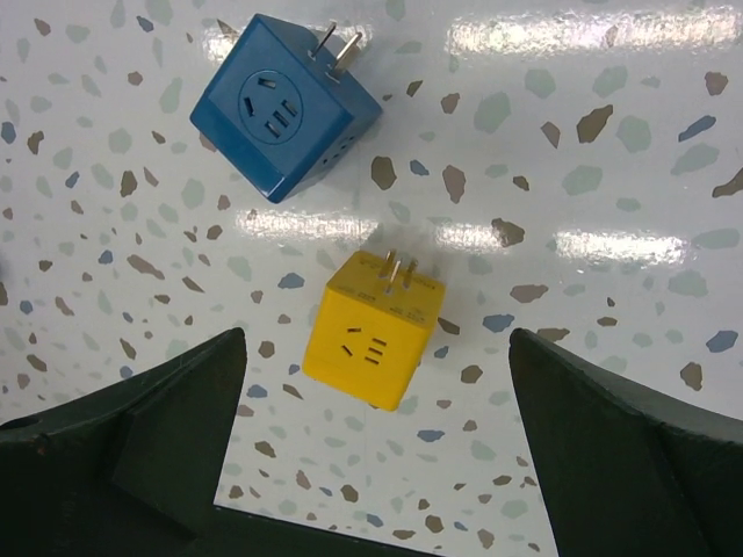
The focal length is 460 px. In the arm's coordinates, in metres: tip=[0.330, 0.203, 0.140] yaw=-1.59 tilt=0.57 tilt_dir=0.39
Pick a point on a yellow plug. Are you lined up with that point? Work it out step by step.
Yellow plug: at (377, 313)
Where the gripper would land: (435, 240)
Offset right in the picture ≈ -0.020 m
Offset up in the picture ≈ -0.023 m
Picture right, in the arm's axes = (cos(yaw), sin(yaw)) = (cos(-1.59), sin(-1.59)) = (-0.019, -1.000)
Picture up, in the arm's axes = (-sin(yaw), cos(yaw)) = (1.000, -0.019)
Move = offset right × picture right + offset up × picture up = -0.020 × (-0.019, -1.000) + (-0.023) × (1.000, -0.019) = (-0.023, 0.020) m
Goal = tip + move = (0.330, 0.203) + (-0.023, 0.020) = (0.307, 0.223) m
Distance to move = √((-0.023)² + 0.020²) = 0.030 m
Lined up (within 0.02 m)? 0.030 ≥ 0.02, so no
